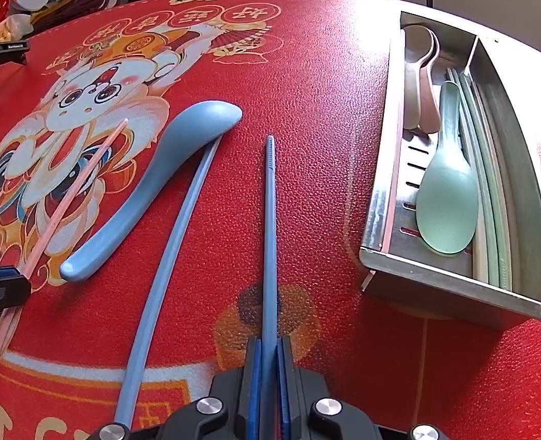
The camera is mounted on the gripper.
1. Estimate how far from the lens the blue chopstick seen at [269, 230] is.
[a] 12.5 in
[b] 6.2 in
[c] 1.5 in
[d] 3.1 in
[b]
2. How much distance lies between the blue chopstick seen at [269, 230] and point [505, 241], point to point?
[a] 9.6 in
[b] 5.1 in
[b]
3. What's the camera's distance to the green spoon seen at [447, 200]?
[a] 1.2 in
[b] 2.6 in
[c] 5.8 in
[c]
4. what depth is the blue spoon seen at [151, 176] at
[a] 13.3 in
[b] 6.8 in
[b]
5. Given 2 in, is the steel utensil tray seen at [465, 282] nearer the camera than that?
[a] No
[b] Yes
[a]
6. From the camera's viewpoint, is point [291, 420] closer in than point [116, 341]?
[a] Yes
[b] No
[a]
7. In this image, which is closer: point [413, 93] or point [505, 241]?
[a] point [413, 93]
[b] point [505, 241]
[b]
8. Distance of the steel utensil tray seen at [465, 282] relative to the green spoon seen at [447, 200]?
[a] 2.6 in
[b] 3.8 in
[a]
